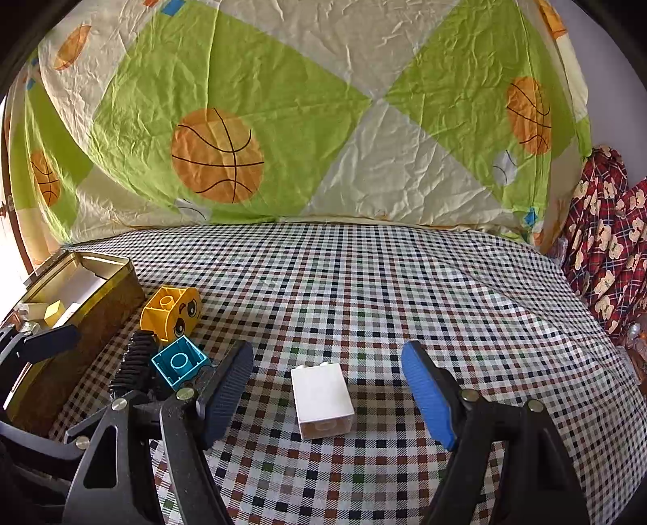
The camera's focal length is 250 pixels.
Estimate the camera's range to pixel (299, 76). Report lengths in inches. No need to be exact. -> The camera is 10 in from pixel (299, 76).
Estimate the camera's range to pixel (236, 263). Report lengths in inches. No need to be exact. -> The camera is 12 in from pixel (236, 263).
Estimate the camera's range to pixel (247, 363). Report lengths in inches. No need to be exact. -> The camera is 4 in from pixel (247, 363).
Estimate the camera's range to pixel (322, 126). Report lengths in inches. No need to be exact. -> The camera is 12 in from pixel (322, 126).
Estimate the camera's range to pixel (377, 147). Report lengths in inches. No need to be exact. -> The camera is 13 in from pixel (377, 147).
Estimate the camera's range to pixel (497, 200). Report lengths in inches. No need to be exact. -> The camera is 14 in from pixel (497, 200).
